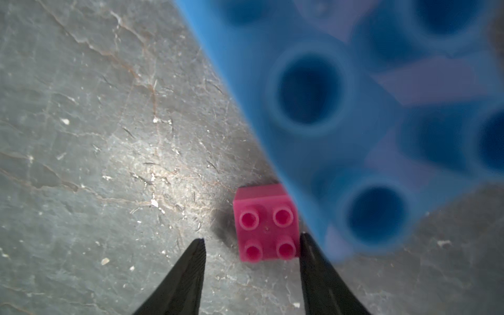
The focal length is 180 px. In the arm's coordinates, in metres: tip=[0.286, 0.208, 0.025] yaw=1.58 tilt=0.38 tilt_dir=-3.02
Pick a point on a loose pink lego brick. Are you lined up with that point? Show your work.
Loose pink lego brick: pixel (265, 222)
Going straight down, the gripper lands at: (249, 253)
Offset right in the picture ≈ 0.008 m
Offset up in the picture ≈ 0.020 m
Picture right, in the arm's axes = (cos(yaw), sin(yaw)) = (cos(1.58), sin(1.58)) = (-0.009, 1.000)
Picture up, in the arm's axes = (-sin(yaw), cos(yaw)) = (-1.000, -0.009)
Move = offset right * picture right + offset up * picture up = 0.008 * (-0.009, 1.000) + 0.020 * (-1.000, -0.009) = (-0.020, 0.008) m
New position = tip + move = (0.286, 0.208) + (-0.020, 0.008) = (0.266, 0.216) m
Length of the move = sqrt((-0.020)^2 + 0.008^2) = 0.022 m
Lined up (within 0.02 m)? 0.022 >= 0.02, so no
